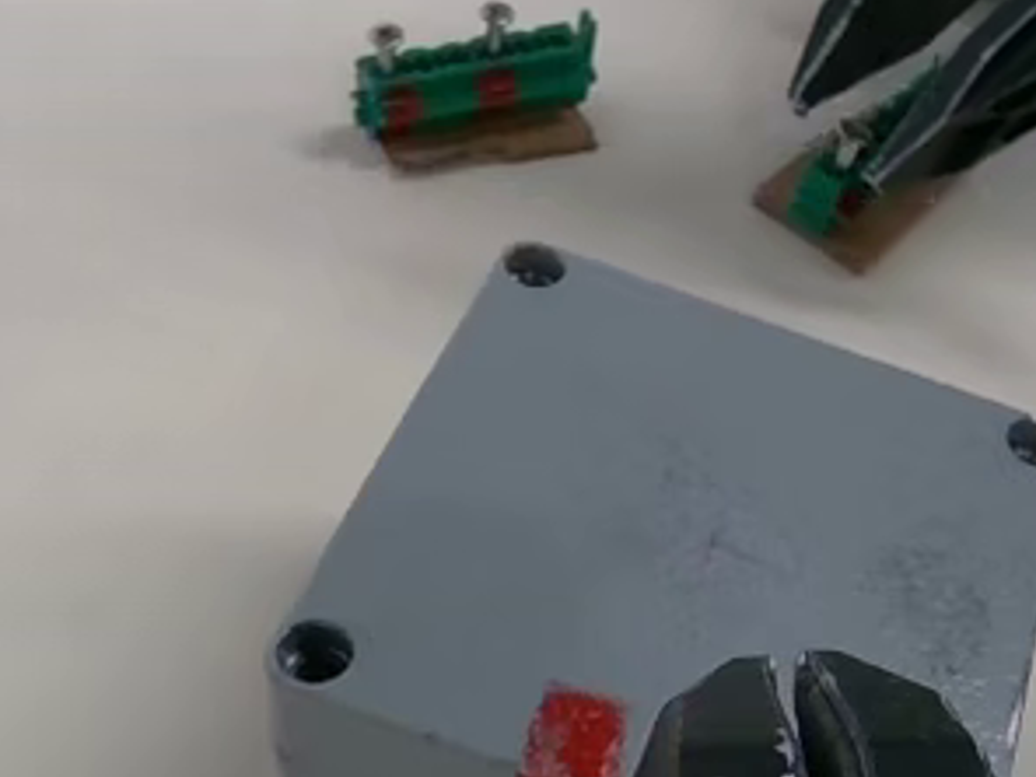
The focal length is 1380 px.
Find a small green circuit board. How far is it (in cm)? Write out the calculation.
Position in the image: (418, 89)
Edge pixels: (355, 102), (592, 57)
Span in pixels = sqrt((592 - 355)^2 + (102 - 57)^2) = 241 px
Actual span ≈ 4.6 cm
Depth = focal length * actual span / span in pixels = 1380 * 4.6 / 241 = 26.3 cm
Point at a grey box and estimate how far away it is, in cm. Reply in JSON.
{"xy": [635, 488], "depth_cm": 16.2}
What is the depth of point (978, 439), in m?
0.175
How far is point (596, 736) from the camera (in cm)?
14.1
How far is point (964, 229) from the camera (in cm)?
27.7
